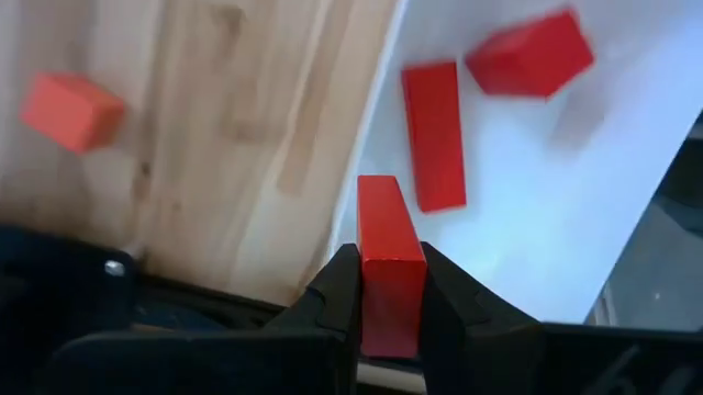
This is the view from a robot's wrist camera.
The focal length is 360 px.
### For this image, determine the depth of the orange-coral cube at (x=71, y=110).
approx. 0.184 m

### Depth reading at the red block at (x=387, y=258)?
approx. 0.082 m

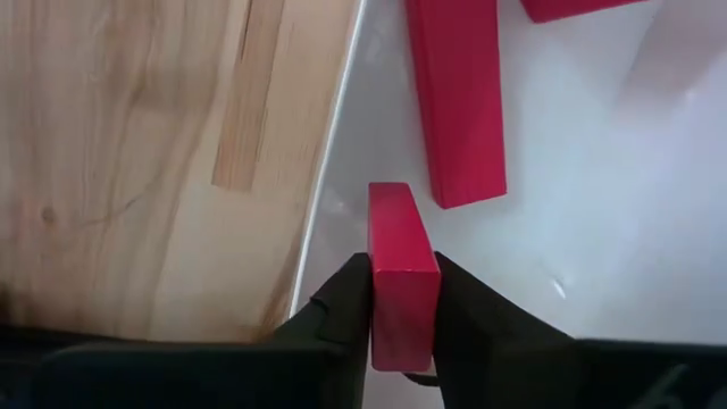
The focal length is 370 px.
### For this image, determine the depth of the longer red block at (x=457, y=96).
approx. 0.142 m

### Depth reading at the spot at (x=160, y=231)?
approx. 0.160 m

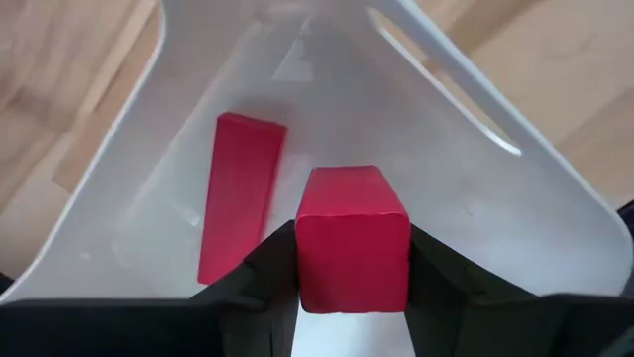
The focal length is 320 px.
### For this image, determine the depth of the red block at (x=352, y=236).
approx. 0.081 m

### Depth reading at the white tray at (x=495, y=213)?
approx. 0.166 m

